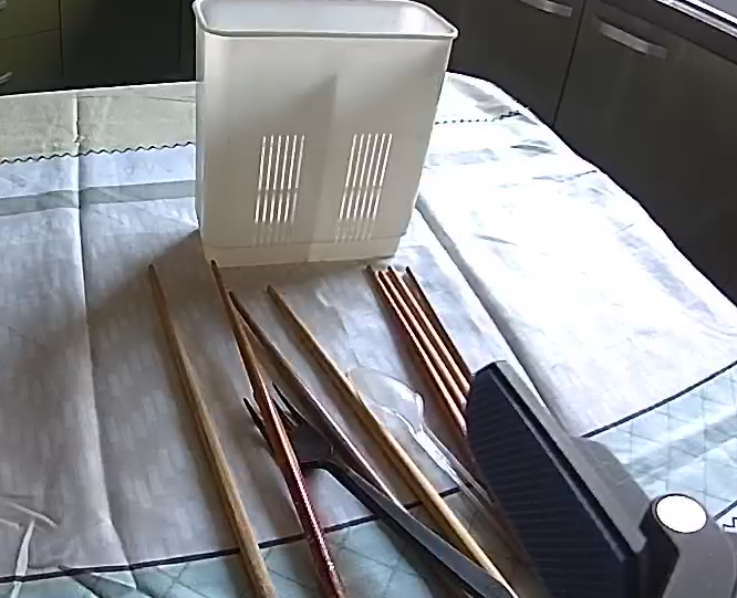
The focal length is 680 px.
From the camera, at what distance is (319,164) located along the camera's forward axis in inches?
15.59

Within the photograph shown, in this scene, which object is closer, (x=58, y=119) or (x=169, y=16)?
(x=58, y=119)

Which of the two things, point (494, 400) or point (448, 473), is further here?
point (448, 473)

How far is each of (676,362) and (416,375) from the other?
0.634ft

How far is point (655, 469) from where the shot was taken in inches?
14.43

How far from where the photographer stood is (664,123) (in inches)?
39.95

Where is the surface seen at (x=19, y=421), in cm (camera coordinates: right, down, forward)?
(-17.2, 6.8, 31.1)

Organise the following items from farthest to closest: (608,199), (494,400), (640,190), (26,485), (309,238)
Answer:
(640,190) > (608,199) > (309,238) > (26,485) > (494,400)

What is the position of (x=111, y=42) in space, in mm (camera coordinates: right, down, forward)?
(-762, -775, 1849)

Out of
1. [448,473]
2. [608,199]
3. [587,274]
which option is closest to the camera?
[448,473]

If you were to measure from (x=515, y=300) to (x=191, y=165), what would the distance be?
0.878 ft

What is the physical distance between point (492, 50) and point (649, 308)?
2.840ft

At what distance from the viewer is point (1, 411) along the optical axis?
31.2 cm

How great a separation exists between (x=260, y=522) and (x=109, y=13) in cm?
189.2

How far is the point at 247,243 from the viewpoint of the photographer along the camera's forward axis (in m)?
0.422

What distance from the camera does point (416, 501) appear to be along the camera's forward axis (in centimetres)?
32.9

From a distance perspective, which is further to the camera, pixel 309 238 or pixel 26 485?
pixel 309 238

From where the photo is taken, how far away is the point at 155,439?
0.325 meters

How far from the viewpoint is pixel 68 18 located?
1.696 meters

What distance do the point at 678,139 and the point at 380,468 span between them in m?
0.898

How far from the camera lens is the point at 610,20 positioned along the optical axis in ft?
3.312

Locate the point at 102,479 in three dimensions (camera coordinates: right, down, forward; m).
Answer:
(-0.121, 0.089, 0.299)

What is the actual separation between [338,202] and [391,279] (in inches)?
2.56
